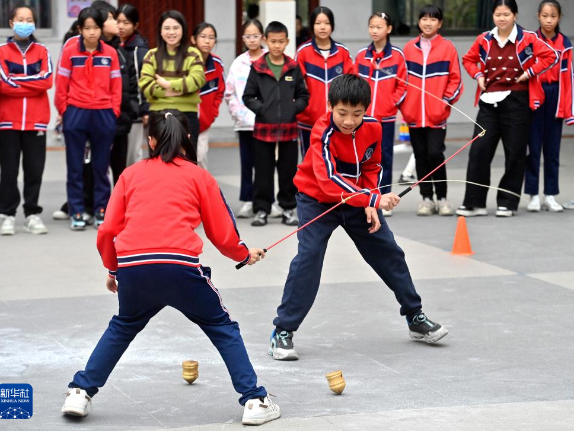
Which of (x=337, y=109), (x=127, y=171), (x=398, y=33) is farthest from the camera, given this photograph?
(x=398, y=33)

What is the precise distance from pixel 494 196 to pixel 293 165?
3.91 metres

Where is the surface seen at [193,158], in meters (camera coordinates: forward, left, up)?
(8.61, 0.43, 0.26)

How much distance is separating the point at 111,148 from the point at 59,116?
2.01 ft

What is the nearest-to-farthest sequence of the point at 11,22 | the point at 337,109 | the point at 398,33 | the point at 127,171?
the point at 127,171 < the point at 337,109 < the point at 11,22 < the point at 398,33

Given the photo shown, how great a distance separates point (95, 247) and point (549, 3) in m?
5.60

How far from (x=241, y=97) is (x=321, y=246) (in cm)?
839

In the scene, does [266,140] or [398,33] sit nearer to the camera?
[266,140]

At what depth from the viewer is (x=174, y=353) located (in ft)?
34.0

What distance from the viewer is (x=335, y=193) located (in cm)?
1015

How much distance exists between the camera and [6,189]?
17.2 m

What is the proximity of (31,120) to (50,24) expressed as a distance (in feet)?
48.8

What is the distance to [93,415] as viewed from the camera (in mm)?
8552

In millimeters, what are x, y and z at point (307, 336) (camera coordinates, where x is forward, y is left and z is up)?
(11159, -120, -709)

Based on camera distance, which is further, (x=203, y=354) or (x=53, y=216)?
(x=53, y=216)

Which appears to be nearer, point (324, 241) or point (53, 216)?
point (324, 241)

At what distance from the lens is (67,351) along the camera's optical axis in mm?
10418

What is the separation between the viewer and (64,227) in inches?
711

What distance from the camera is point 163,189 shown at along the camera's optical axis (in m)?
8.26

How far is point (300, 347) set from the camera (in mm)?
10726

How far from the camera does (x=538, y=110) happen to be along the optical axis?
1910cm

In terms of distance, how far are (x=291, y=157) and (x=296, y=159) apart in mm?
90

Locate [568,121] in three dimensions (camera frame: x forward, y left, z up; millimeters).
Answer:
(19256, -2852, 947)
